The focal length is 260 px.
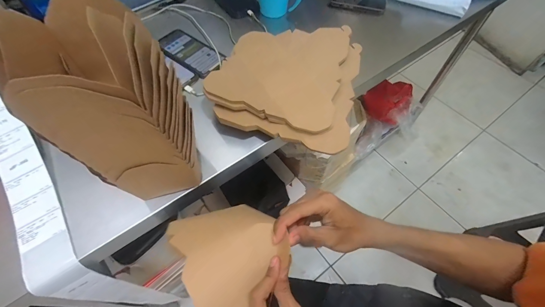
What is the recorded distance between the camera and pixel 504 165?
1395 mm

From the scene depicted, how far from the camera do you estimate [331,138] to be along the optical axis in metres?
0.453

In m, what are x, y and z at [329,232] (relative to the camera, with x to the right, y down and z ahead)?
(0.066, 0.092, 0.299)

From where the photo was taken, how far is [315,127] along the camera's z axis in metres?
0.464

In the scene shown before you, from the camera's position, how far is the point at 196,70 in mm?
563

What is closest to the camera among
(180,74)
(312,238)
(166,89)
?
(166,89)

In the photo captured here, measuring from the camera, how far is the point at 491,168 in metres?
1.388

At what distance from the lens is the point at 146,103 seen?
0.759 feet

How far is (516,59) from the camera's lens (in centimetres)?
178.2

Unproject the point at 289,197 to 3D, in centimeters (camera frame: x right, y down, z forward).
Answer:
(5.5, 14.0, 82.1)

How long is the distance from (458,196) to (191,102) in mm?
1356

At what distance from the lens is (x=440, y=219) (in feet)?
4.174

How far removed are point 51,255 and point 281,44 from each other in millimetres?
537

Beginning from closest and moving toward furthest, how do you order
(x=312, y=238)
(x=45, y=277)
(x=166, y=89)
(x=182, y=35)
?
(x=166, y=89) → (x=312, y=238) → (x=45, y=277) → (x=182, y=35)

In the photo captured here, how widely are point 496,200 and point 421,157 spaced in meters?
0.379

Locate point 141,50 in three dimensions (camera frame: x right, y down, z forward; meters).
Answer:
(-0.114, -0.089, 0.225)

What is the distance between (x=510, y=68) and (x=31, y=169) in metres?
2.618

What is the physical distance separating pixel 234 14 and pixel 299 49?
0.940 feet

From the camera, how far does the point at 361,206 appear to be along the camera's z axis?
4.341ft

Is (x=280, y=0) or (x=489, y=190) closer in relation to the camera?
(x=280, y=0)

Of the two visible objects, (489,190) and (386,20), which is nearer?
(386,20)

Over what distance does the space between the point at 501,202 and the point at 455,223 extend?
9.77 inches

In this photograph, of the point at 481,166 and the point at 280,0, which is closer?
the point at 280,0
